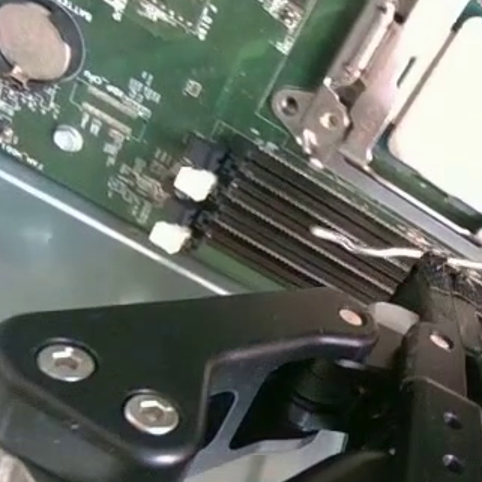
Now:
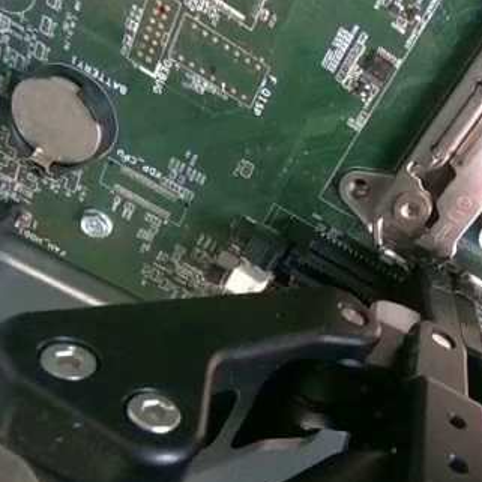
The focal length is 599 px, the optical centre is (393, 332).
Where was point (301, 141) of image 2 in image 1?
[238, 63]
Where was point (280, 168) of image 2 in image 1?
[222, 88]
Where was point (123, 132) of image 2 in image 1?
[89, 55]
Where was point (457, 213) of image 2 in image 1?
[368, 123]
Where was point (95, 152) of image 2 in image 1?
[65, 71]
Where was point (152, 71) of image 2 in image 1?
[112, 0]
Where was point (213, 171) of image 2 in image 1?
[166, 91]
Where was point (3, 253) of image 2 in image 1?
out of view
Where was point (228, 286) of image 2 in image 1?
[177, 184]
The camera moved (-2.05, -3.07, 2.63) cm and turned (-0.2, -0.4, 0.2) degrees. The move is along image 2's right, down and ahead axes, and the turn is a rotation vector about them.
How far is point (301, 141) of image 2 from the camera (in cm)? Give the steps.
In image 1: (238, 63)
Lens distortion: small
With the camera's turn undone = (238, 63) rotated by (0.2, 0.4, -0.2) degrees = (241, 62)
Shift in y = 62 - 141 = -79 px
Pixels from centre = 62 - 332 = -270 px
Depth = (focal length · move down - pixels from centre · move ahead) / shift = (599 · (-3.07) - (-270) · 2.63) / (-79) = (-1838.93 - (-710.1)) / (-79) = -1128.83 / (-79) = 14.3 cm
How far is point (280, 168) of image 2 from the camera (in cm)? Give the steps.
In image 1: (222, 88)
Lens distortion: small
With the camera's turn undone = (222, 88) rotated by (0.2, 0.4, -0.2) degrees = (225, 87)
Shift in y = 87 - 168 = -81 px
Pixels from centre = 87 - 332 = -245 px
Depth = (focal length · move down - pixels from centre · move ahead) / shift = (599 · (-3.07) - (-245) · 2.63) / (-81) = (-1838.93 - (-644.35)) / (-81) = -1194.58 / (-81) = 14.7 cm
